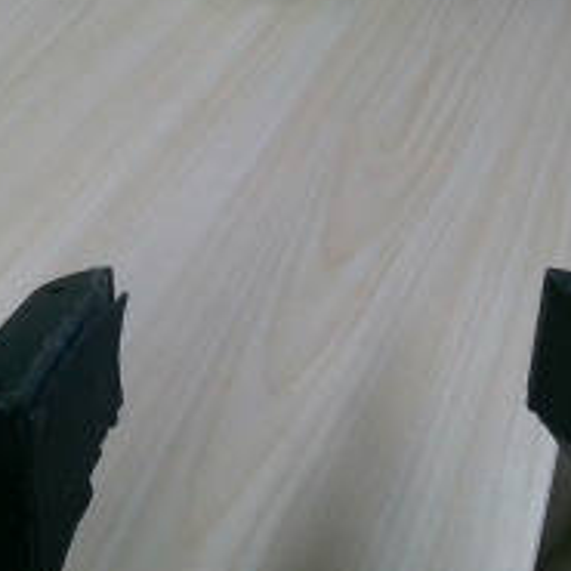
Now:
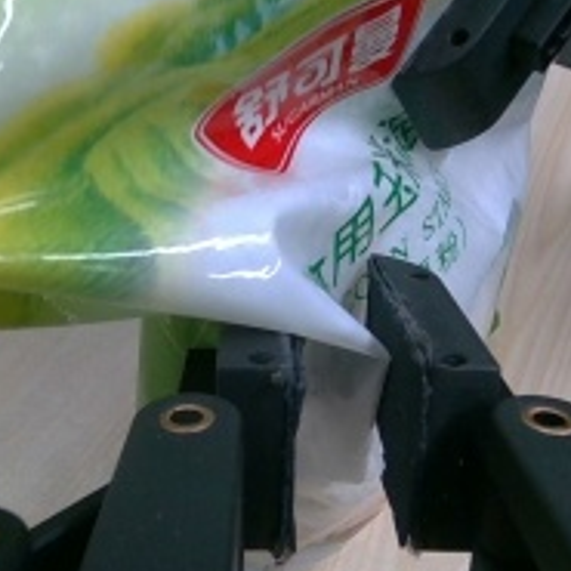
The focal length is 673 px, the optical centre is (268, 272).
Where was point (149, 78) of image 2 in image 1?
out of view
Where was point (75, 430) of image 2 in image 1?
[34, 159]
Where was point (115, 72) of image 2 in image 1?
out of view
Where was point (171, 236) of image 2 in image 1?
out of view
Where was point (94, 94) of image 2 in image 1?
out of view
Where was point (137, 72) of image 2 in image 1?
out of view
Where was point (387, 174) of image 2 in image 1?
out of view
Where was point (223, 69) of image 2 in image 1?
out of view
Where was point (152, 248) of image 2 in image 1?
out of view
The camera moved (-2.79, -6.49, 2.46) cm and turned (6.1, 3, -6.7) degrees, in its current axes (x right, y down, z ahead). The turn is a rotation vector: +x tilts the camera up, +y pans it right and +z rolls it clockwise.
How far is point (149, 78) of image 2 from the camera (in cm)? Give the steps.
In image 1: out of view, so can't triangulate
Depth ≈ 7.0 cm
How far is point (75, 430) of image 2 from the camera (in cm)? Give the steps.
In image 1: (34, 159)
Lens distortion: small
Corrected for the turn = (34, 159) rotated by (-6.1, -3, 6.7) degrees = (8, 201)
Shift in y = 201 − 430 = -229 px
Pixels from centre = 201 − 272 = -71 px
Depth = (focal length × move down − pixels from centre × move ahead) ÷ shift = (673 × (-6.49) − (-71) × 2.46) ÷ (-229) = (-4367.77 − (-174.66)) ÷ (-229) = -4193.11 ÷ (-229) = 18.3 cm
